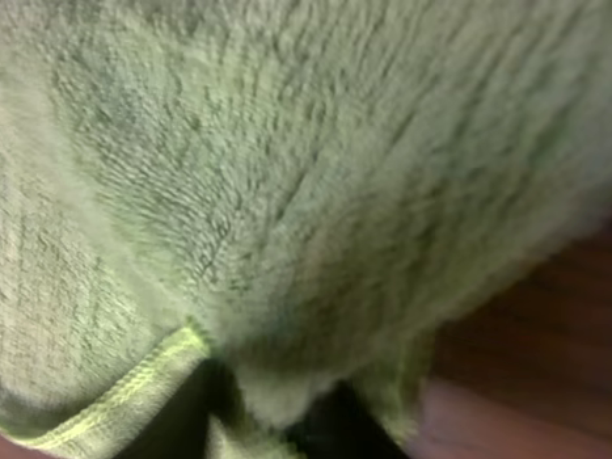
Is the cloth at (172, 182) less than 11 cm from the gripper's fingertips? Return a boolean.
True

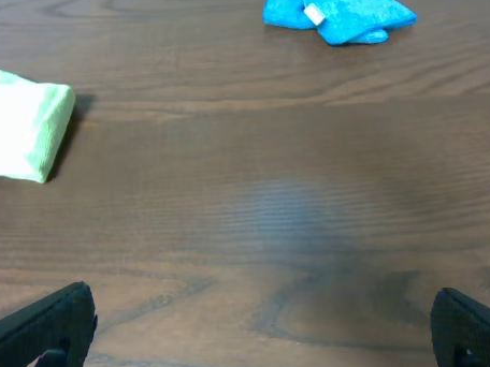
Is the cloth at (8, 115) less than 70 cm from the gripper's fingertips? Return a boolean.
True

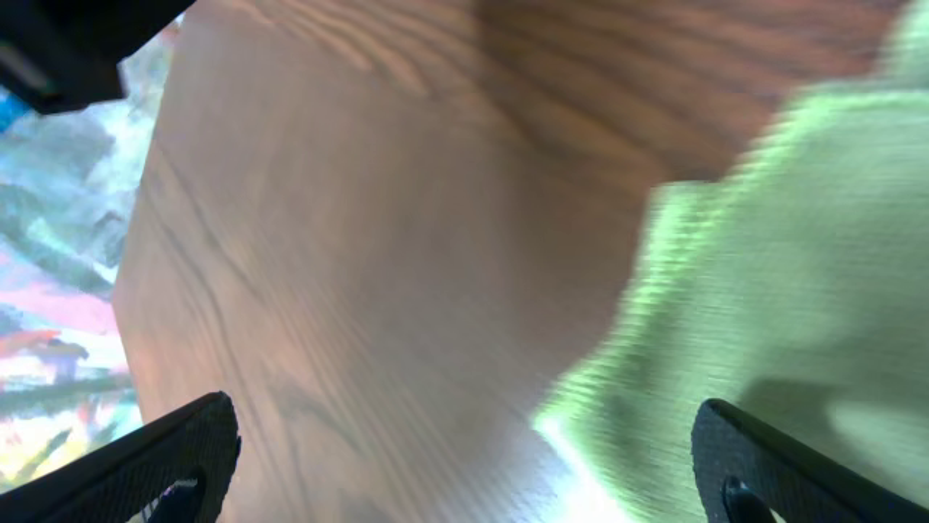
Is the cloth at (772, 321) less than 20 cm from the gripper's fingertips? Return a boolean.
True

